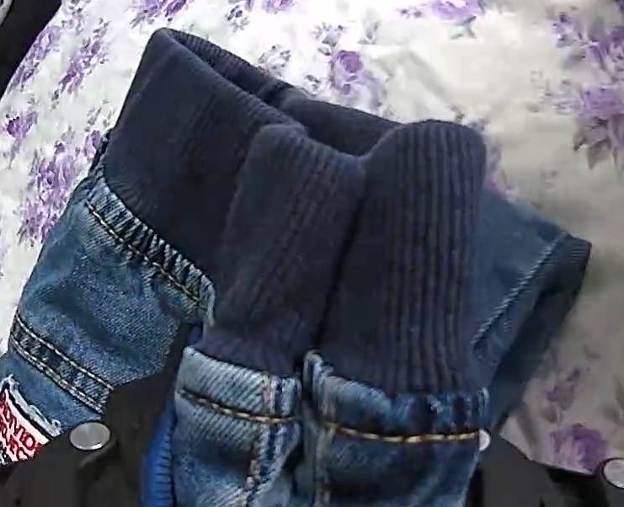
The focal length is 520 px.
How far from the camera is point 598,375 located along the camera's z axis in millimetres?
127

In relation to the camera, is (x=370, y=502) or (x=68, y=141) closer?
(x=370, y=502)

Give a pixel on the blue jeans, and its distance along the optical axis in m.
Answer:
(289,417), 0.077 m

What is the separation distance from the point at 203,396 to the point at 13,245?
0.969 ft

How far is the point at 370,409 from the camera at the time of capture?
0.07 meters

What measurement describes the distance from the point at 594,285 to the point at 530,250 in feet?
0.09

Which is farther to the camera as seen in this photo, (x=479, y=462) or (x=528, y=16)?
(x=528, y=16)

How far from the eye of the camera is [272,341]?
3.26 inches

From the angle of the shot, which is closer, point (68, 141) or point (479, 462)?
point (479, 462)

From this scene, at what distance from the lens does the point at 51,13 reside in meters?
0.39

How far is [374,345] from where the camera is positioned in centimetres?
7.7

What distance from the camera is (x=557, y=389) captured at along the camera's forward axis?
0.433 feet

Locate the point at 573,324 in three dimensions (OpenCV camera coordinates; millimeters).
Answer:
(75, 22, 135)

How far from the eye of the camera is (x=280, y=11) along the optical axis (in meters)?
0.23

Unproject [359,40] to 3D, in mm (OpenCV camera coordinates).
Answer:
(21, -89, 204)

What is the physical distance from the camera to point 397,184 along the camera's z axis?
77 millimetres

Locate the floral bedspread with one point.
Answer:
(457, 13)

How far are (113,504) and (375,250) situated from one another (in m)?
0.06

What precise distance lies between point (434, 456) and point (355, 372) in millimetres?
18
